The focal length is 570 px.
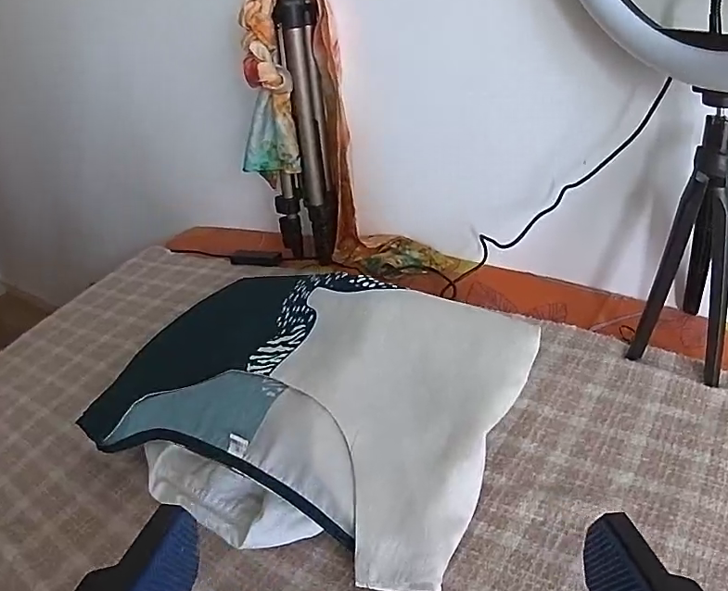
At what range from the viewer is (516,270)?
1.883 feet

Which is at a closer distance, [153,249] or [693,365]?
[693,365]

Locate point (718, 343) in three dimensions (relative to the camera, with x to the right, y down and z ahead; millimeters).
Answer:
(279, 30, 387)

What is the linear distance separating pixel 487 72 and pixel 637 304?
26.0 cm

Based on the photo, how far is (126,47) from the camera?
722 mm

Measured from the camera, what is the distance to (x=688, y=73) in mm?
347

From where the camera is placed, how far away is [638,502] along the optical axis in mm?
317

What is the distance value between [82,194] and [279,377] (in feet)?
2.625

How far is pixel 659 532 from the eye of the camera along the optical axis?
0.294 meters

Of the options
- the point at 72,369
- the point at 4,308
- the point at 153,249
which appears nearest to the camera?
the point at 72,369

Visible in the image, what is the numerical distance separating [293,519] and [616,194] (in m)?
0.385

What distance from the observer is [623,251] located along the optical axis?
498 mm

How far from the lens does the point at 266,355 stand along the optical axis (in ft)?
1.417

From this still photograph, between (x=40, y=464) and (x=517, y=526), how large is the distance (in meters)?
0.391

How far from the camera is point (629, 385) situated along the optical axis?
408 mm

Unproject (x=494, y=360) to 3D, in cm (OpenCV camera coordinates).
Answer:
(9.2, 4.5, 39.2)

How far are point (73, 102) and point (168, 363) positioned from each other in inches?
26.43

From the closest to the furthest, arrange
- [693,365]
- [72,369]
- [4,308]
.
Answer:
[693,365] < [72,369] < [4,308]

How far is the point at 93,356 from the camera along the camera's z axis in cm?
57.2

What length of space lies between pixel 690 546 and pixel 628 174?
318 millimetres

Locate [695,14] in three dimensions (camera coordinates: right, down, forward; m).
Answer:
(0.251, -0.229, 0.351)

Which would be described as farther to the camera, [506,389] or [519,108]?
[519,108]

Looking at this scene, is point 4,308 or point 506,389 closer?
point 506,389
